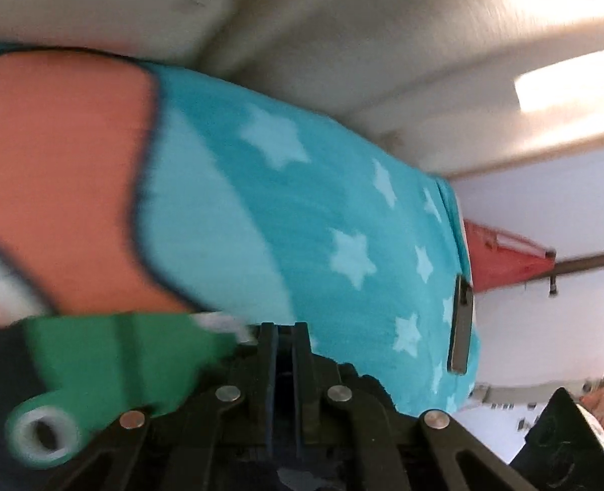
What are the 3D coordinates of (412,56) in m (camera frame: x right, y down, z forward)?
(0.089, -0.149, 0.201)

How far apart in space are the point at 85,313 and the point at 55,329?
2.0 centimetres

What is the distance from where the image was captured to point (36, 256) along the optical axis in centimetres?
9.7

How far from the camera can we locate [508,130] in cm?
32.6

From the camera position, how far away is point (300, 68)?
0.220 meters

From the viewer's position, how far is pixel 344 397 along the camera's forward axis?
8.5 centimetres

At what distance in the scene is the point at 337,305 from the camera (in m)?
0.231

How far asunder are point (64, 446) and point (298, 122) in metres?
0.254

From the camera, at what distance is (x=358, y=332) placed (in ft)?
0.799

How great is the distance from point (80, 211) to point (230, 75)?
16.0 cm

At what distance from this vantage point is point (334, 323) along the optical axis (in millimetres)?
226

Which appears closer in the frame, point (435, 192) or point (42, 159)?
point (42, 159)

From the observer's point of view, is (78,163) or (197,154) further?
(197,154)

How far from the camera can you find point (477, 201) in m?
0.779

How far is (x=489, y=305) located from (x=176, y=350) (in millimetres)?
880

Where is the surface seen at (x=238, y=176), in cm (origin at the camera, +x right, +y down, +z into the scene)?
(-3.8, -4.2, 18.3)

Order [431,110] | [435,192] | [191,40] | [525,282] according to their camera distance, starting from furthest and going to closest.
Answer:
[525,282]
[435,192]
[431,110]
[191,40]

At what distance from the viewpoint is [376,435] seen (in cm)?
6.5

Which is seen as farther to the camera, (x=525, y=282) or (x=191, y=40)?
(x=525, y=282)

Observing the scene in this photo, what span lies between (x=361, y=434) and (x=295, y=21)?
0.216m

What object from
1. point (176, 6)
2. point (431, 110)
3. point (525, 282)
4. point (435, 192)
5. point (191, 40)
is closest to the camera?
point (176, 6)

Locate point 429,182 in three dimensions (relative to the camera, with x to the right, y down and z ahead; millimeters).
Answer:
(191, -93, 429)

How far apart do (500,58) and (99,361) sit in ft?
1.109
